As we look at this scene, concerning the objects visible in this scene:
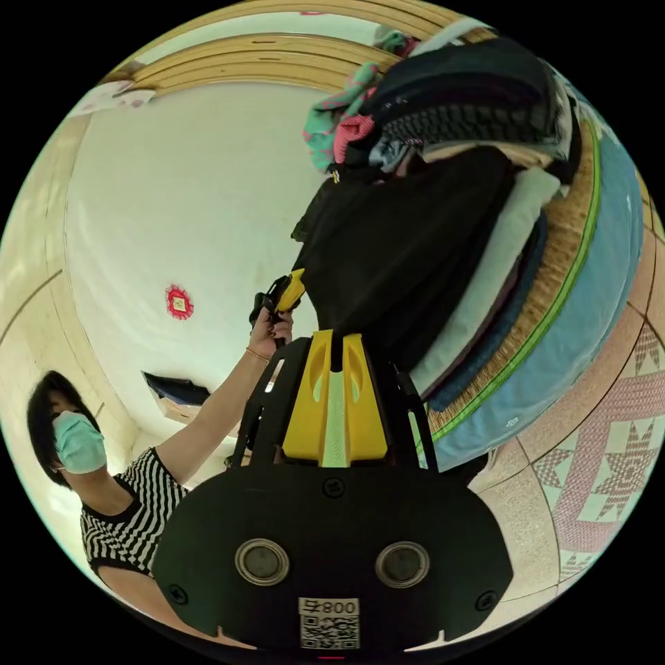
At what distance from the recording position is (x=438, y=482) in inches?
1.70

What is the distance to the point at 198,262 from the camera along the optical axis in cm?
93.3

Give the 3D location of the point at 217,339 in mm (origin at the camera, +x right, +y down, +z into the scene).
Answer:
(-907, 8, 1356)

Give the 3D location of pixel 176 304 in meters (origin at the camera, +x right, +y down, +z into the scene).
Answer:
(-1.118, -0.237, 1.096)

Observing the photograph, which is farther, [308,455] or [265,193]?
[265,193]

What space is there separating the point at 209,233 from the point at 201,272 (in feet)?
0.84

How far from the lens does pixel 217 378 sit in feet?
5.54

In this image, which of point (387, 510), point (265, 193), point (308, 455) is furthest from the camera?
point (265, 193)

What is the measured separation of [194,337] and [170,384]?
889 millimetres

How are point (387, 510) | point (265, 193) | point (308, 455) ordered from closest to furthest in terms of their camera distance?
point (387, 510) < point (308, 455) < point (265, 193)

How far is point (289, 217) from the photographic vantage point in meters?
0.86

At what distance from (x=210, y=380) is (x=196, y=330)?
2.215 ft

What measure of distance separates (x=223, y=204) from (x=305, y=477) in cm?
114.0

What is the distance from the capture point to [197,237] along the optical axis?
83.6 cm

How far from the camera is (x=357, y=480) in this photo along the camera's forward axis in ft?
0.15

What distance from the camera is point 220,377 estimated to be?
1664mm

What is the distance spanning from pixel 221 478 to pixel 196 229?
1222mm

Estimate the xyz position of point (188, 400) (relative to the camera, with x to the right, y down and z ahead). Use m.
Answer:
(-1.537, 0.647, 1.643)

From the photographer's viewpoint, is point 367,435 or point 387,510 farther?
point 367,435

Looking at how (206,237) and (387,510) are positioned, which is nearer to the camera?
(387,510)

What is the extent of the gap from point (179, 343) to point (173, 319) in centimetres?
26.2

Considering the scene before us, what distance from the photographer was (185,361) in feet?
4.83

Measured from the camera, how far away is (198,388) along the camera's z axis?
1.74 meters
